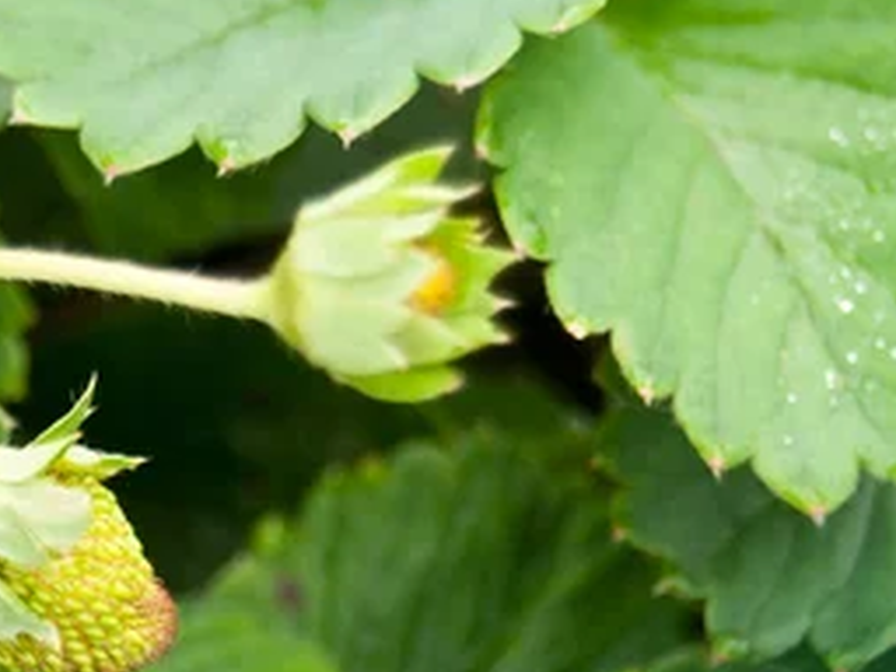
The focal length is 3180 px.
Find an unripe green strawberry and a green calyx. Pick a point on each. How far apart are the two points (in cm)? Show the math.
Unripe green strawberry: pixel (82, 603), depth ≈ 23.6 cm
Green calyx: pixel (390, 281), depth ≈ 22.9 cm
Gap in the image plane ≈ 3.2 cm
Depth gap = 23.6 − 22.9 = 0.7 cm
Total distance = √(gap in the image plane² + depth gap²) = √(3.2² + 0.7²) = 3.3 cm
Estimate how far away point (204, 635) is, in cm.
30.4
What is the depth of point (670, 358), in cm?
26.6
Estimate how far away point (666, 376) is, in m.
0.265
